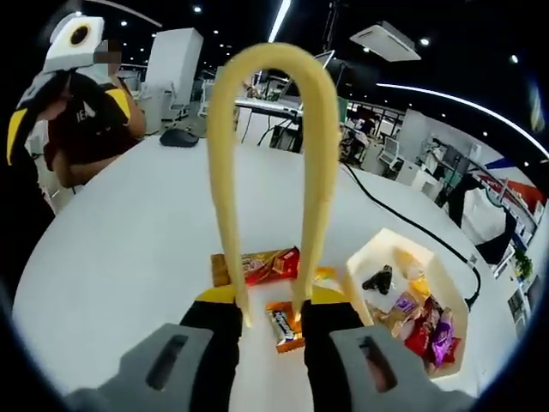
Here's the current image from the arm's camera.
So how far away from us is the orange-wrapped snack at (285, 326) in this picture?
10.5 cm
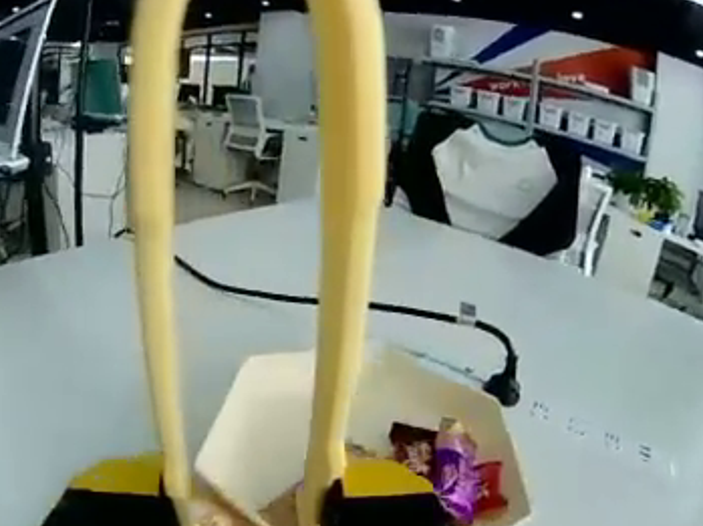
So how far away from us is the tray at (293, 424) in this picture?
27.6 cm
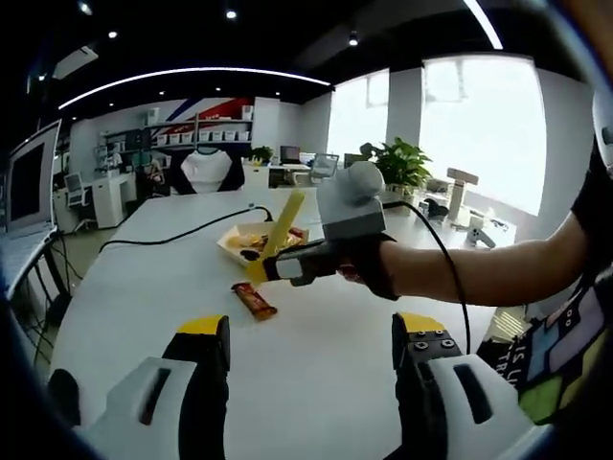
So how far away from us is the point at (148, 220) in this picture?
54.1 cm
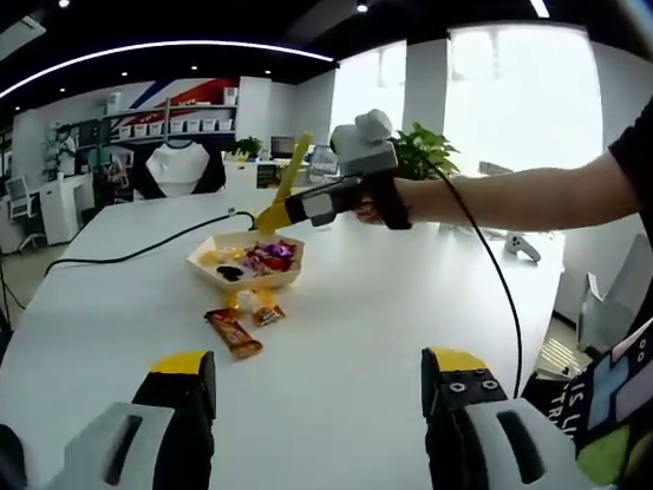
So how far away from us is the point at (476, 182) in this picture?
24.9 cm
